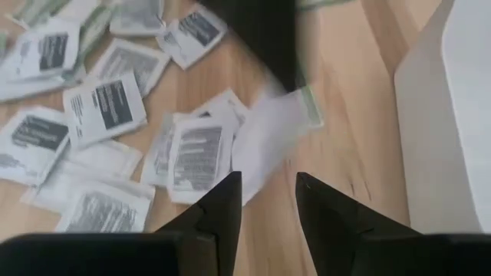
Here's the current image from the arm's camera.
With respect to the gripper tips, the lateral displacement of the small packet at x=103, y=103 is 12.2 cm left.
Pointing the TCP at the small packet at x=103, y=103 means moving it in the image up.
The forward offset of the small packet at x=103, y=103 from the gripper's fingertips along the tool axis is 8.9 cm.
